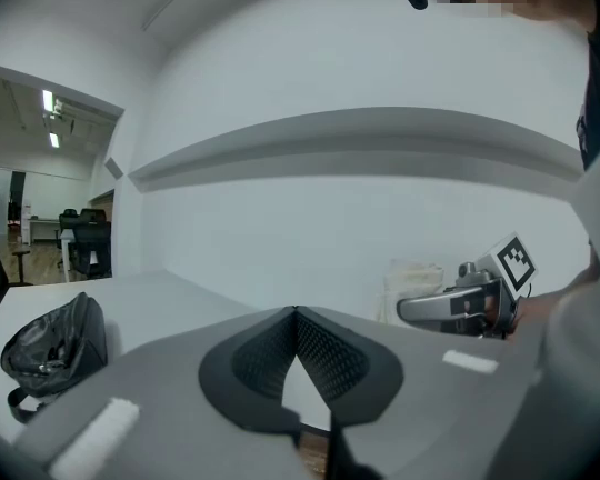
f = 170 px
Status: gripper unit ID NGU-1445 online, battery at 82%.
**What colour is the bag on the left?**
Black

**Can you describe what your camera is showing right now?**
I see my dark gripper fingers over a pale table, with a bag on the left, a hand-held device with a square black-and-white marker on the right, white walls behind, and an opening to a room with office chairs.

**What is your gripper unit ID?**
NGU-1445

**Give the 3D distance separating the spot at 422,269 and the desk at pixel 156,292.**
103.9 cm

